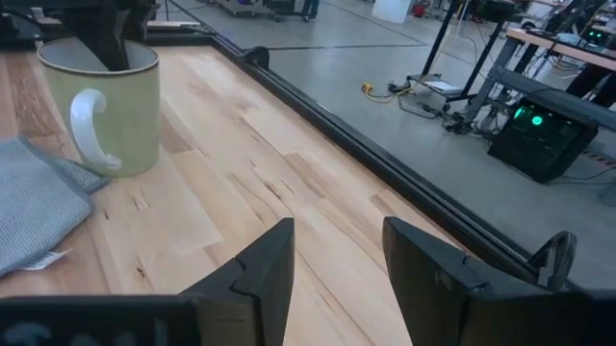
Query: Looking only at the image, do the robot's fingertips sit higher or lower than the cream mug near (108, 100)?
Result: Lower.
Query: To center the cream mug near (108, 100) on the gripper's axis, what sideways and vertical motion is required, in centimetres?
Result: 18cm to the left / 2cm up.
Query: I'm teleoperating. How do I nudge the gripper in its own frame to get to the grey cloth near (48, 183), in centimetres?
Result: 26cm to the left / 5cm down / 17cm forward.
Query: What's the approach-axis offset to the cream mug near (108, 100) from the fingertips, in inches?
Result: 7in.
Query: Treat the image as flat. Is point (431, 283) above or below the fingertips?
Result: Below.
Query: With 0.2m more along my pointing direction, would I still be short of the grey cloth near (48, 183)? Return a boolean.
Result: False
